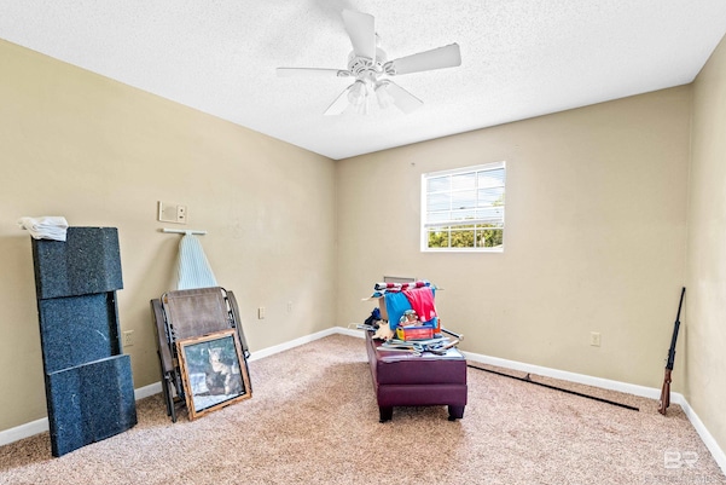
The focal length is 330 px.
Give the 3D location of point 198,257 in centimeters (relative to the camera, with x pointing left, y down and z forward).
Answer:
(146, 13, 290)

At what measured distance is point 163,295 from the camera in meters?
2.49

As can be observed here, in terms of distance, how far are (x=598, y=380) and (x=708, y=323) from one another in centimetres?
100

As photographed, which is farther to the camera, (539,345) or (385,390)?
(539,345)

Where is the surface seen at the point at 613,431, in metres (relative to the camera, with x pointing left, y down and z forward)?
(-1.62, 1.23, 2.15)

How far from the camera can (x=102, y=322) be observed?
216cm

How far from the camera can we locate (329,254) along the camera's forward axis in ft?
14.8

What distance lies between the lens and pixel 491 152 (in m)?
3.40

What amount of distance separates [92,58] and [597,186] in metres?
3.93

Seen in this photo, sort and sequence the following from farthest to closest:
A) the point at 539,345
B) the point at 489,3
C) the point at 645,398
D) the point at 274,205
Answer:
the point at 274,205 > the point at 539,345 > the point at 645,398 > the point at 489,3

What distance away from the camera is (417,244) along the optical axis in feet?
12.8

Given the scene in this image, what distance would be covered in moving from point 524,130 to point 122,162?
3.50 meters

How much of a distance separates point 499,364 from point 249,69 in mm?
3421

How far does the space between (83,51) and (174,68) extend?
511mm

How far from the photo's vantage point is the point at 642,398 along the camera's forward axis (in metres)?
2.63

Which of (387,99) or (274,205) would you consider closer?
(387,99)

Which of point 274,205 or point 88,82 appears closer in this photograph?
point 88,82

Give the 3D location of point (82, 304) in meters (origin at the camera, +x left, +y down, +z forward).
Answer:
(1.81, 0.40, 2.09)

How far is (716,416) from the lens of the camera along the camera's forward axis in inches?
75.4

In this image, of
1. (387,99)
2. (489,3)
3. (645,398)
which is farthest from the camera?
(645,398)

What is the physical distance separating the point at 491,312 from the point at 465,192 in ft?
4.25

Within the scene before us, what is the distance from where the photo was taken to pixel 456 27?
1.89 m

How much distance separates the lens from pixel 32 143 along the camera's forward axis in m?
2.07
